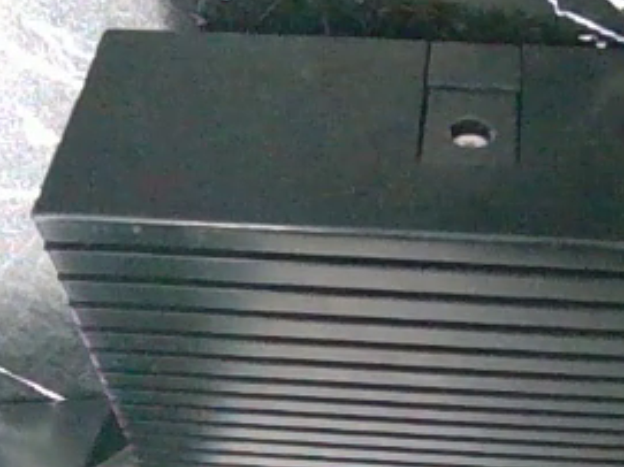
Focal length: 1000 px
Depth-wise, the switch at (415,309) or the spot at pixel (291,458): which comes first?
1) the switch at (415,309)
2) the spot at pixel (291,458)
1
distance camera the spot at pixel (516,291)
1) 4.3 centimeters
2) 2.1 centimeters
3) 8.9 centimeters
3
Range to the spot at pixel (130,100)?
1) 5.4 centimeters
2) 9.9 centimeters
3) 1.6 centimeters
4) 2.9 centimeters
2
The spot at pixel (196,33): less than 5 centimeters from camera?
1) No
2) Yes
1
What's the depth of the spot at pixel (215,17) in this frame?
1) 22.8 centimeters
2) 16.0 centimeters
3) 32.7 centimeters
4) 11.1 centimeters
4
